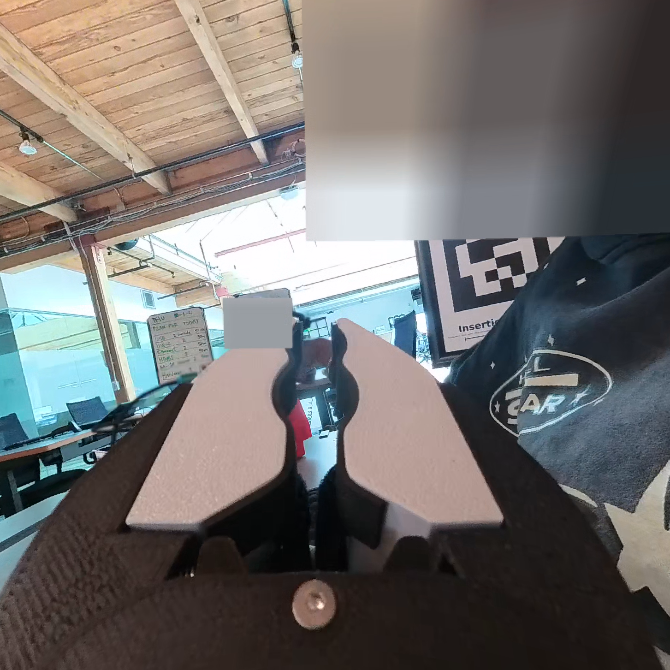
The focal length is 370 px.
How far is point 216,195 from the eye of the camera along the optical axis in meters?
4.492

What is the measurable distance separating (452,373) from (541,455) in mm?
191

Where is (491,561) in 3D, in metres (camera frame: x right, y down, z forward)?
(0.024, 0.035, 0.058)

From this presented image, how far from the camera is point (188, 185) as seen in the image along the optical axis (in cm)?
452.2

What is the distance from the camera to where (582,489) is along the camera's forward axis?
0.169m

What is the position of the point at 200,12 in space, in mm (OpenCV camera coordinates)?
(-922, -2170, 2561)

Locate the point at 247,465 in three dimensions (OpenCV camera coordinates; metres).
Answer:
(-0.018, 0.026, 0.072)

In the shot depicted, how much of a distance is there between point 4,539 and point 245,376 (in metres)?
0.759

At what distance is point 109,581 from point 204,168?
5.098 meters

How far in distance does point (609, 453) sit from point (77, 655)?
193 mm

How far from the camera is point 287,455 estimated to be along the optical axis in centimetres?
7.4

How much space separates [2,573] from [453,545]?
2.034 feet

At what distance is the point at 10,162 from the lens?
362.4cm

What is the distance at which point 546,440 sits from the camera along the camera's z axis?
0.216 m

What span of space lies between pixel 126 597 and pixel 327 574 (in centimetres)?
2.9

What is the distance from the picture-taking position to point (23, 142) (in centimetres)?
313.9

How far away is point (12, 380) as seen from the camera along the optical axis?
474.2 centimetres

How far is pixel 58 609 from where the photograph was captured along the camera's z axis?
0.049 meters
